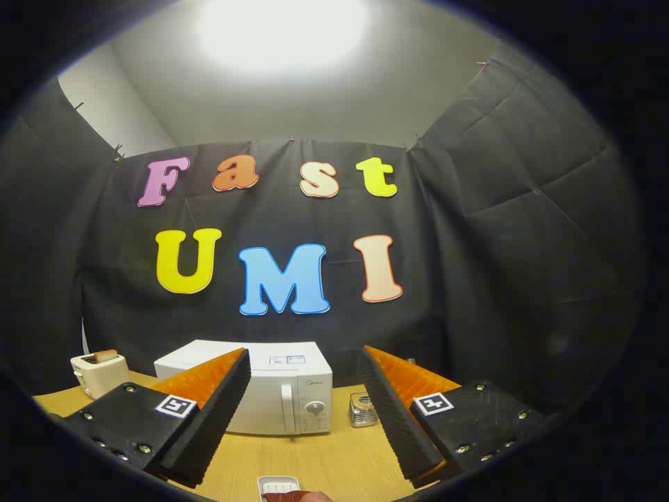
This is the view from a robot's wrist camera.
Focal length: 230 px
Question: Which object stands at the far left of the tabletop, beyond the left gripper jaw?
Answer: It is a cream-coloured toaster.

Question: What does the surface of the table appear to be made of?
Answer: Wood

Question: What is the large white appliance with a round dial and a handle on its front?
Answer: A microwave oven

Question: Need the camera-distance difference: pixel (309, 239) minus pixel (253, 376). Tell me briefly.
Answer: The distance from the camera to pixel (309, 239) exceeds that to pixel (253, 376) by 56.0 cm.

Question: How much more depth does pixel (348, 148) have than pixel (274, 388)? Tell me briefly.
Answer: The camera's distance to pixel (348, 148) is greater than its distance to pixel (274, 388) by 80.1 cm.

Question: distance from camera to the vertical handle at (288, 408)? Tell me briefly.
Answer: Relative to the camera, the vertical handle at (288, 408) sits at a depth of 35.6 cm.

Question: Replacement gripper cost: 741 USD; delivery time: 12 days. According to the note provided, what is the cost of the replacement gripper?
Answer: The replacement gripper costs 741 USD.

